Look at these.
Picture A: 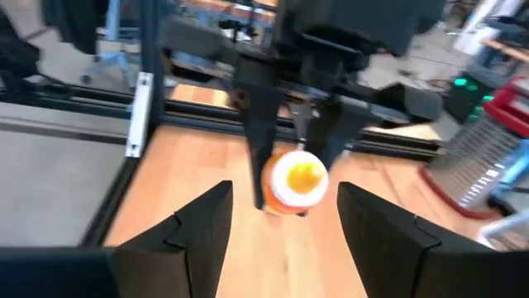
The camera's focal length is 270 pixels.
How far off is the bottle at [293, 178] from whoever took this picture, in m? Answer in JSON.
{"result_m": 0.13}
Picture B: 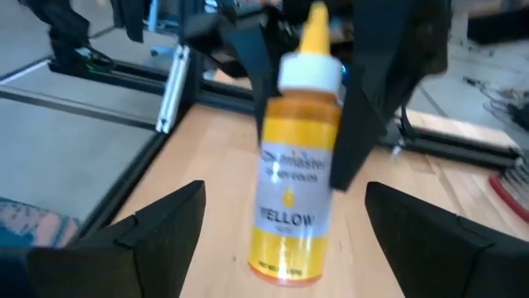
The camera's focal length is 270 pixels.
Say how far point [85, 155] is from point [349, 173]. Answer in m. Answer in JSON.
{"result_m": 1.68}
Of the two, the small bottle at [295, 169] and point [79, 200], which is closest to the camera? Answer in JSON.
{"result": "small bottle at [295, 169]"}
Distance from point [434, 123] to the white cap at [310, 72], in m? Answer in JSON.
{"result_m": 0.66}
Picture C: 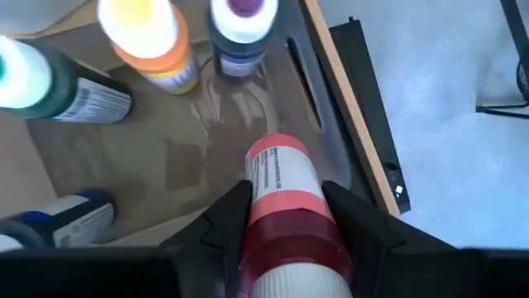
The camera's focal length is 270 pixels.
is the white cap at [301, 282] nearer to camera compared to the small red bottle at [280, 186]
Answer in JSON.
{"result": true}
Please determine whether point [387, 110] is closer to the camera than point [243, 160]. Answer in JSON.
{"result": false}
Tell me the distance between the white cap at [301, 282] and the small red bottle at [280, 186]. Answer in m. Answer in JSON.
{"result_m": 0.03}
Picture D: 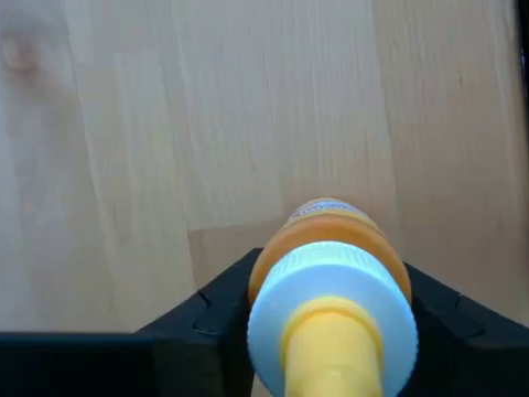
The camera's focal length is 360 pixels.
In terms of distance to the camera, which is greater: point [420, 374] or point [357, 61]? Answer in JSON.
{"result": "point [357, 61]"}
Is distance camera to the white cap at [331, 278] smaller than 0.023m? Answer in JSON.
{"result": false}
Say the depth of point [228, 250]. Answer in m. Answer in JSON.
{"result_m": 0.16}
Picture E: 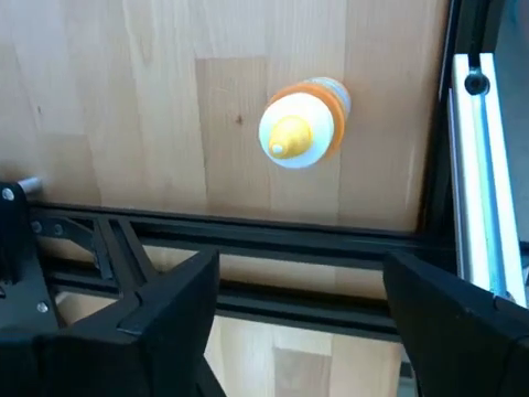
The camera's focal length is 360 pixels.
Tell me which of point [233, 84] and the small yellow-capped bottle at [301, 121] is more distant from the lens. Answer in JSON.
{"result": "point [233, 84]"}
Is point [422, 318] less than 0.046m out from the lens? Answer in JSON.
{"result": false}
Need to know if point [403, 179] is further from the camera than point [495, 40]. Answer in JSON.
{"result": true}
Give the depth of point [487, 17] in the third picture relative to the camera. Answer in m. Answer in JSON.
{"result_m": 1.13}
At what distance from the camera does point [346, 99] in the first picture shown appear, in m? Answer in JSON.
{"result_m": 0.18}
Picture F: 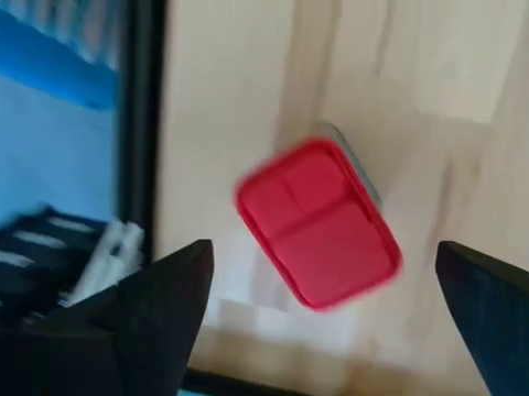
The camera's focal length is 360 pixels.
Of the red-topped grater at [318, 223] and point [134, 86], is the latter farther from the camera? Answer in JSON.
{"result": true}
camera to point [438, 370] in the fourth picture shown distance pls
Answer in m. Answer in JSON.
{"result_m": 0.06}
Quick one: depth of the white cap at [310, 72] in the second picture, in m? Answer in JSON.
{"result_m": 0.11}
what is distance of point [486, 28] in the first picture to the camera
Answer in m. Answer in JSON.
{"result_m": 3.31}
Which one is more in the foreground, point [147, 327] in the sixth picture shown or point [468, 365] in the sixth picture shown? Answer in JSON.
{"result": "point [147, 327] in the sixth picture shown"}
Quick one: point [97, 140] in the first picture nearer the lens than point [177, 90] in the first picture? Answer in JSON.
{"result": false}
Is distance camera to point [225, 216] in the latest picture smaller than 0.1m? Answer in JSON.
{"result": false}
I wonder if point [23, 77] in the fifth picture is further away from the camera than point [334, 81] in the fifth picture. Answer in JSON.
{"result": true}
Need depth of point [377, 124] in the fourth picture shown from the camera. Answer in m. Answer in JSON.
{"result_m": 0.14}
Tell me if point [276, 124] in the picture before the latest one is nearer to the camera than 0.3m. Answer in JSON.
{"result": true}
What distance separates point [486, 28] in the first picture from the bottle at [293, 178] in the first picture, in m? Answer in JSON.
{"result_m": 4.47}
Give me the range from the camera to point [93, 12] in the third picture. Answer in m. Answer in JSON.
{"result_m": 0.19}
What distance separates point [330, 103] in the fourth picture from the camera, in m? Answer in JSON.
{"result_m": 0.15}
